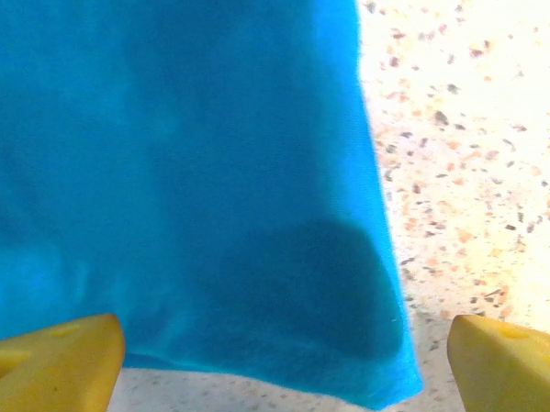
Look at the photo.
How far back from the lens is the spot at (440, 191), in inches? 4.0 inches.
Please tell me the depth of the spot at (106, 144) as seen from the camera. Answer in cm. Close to 14.5 centimetres.
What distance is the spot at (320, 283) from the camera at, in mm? Approximately 121 millimetres.
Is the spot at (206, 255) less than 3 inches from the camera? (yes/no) No.
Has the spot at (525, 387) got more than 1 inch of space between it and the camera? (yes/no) Yes.
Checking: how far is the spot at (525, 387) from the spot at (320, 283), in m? Around 0.064 metres, point to point.
